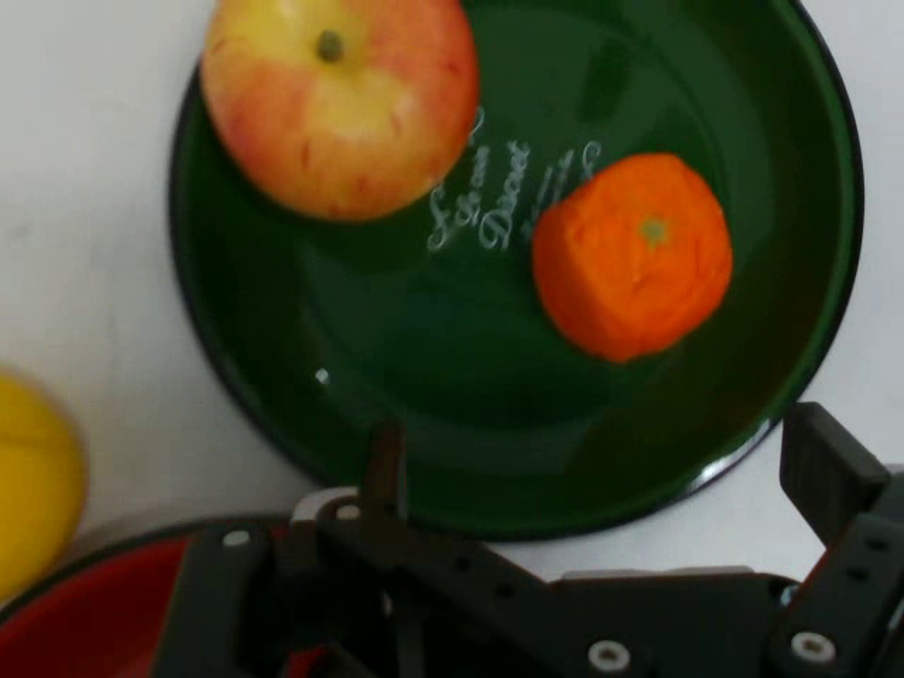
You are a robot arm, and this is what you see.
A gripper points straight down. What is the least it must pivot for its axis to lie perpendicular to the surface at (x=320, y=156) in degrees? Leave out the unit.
34
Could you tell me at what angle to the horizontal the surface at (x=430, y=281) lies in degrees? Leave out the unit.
0
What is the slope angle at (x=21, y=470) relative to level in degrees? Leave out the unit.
57
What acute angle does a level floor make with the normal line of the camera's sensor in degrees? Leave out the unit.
82
